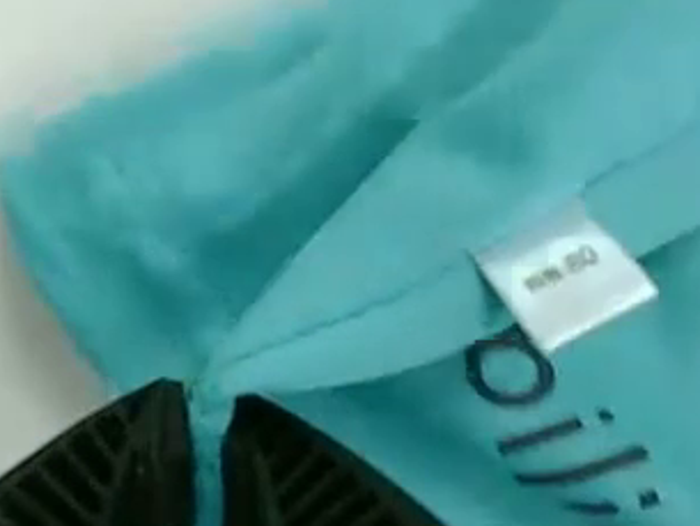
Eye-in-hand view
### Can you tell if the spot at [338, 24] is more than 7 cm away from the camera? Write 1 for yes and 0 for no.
1

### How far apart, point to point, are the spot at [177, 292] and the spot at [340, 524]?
Estimated: 5.8 cm.

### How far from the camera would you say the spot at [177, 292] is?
The depth is 15.2 cm.

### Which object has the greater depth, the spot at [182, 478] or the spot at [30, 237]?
It would be the spot at [30, 237].

